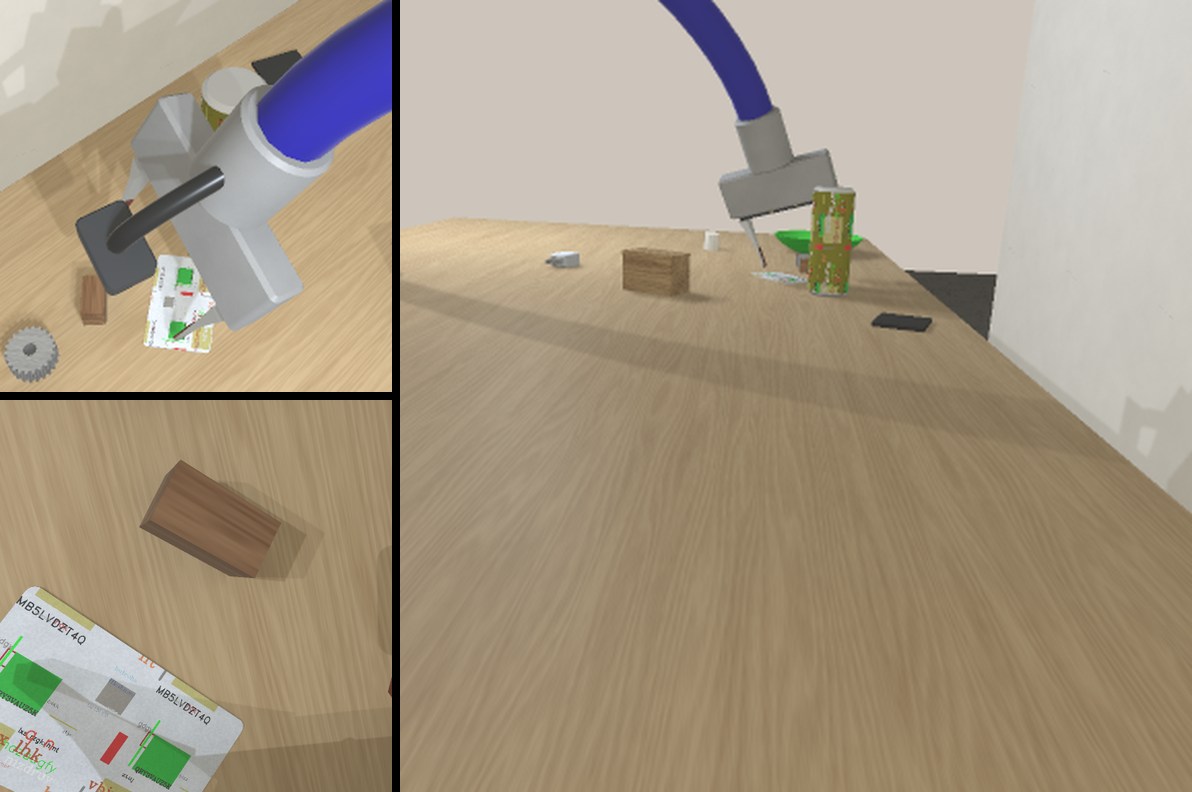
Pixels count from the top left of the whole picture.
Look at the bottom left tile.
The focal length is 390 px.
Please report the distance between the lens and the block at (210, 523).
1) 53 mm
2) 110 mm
2
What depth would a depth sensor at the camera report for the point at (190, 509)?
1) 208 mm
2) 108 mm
2
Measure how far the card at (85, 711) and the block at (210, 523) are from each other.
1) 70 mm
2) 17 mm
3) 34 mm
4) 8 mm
1
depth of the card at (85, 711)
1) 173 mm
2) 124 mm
2
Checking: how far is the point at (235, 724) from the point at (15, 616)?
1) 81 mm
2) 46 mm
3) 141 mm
1
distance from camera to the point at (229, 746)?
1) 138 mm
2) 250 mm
1
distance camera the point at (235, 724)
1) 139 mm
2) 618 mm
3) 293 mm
1
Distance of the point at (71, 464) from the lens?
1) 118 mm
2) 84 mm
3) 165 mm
1
